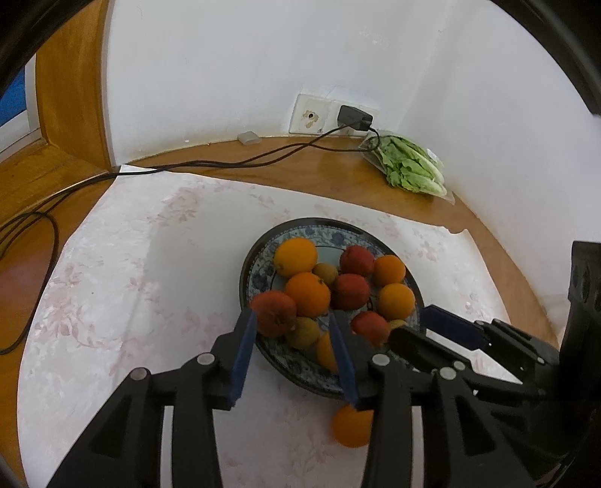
How far is the red apple at (274, 311) located from the pale floral cloth at (131, 281)? -> roughly 126 millimetres
Which is closer: pixel (340, 193), pixel (363, 243)? -> pixel (363, 243)
Compare the depth of the pale floral cloth at (131, 281) and the wooden desk at (338, 169); which is closer to the camera? -> the pale floral cloth
Farther one, the patterned plate at (263, 270) or the red apple at (274, 311)? -> the patterned plate
Checking: how far is pixel (391, 113) from my camera right now? -> roughly 533 millimetres
Pixel (193, 249) is how far from the camera? -> roughly 197 millimetres
Farther one, pixel (255, 301) or pixel (127, 98)? -> pixel (127, 98)
